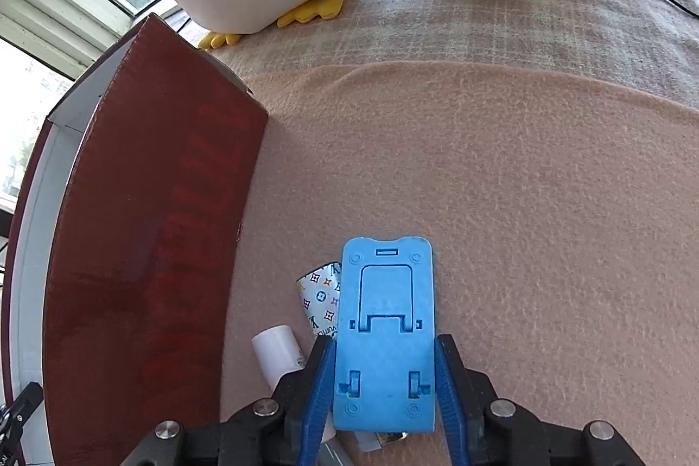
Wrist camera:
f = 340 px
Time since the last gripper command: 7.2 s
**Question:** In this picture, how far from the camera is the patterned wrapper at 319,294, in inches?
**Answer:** 6 inches

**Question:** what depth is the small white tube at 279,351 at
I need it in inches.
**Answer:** 5 inches

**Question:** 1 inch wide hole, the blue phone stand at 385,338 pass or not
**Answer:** no

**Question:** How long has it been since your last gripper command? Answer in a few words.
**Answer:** 7.2 seconds

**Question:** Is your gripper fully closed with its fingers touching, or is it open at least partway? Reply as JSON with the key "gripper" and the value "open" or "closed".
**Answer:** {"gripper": "open"}

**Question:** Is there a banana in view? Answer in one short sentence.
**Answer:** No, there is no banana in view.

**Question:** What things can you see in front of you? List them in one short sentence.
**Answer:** I can see a dark red box, a flat blue plastic object, a white cylindrical item, a patterned item, a pinkish-brown cloth and a white object with yellow feet.

